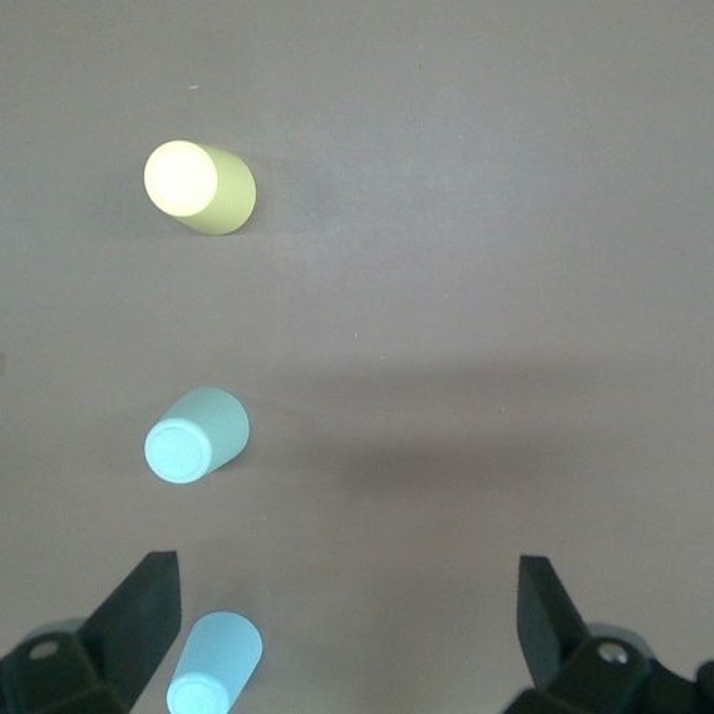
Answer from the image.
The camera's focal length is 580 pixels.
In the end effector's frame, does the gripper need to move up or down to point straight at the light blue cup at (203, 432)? down
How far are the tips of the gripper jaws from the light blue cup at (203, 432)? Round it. about 34 cm
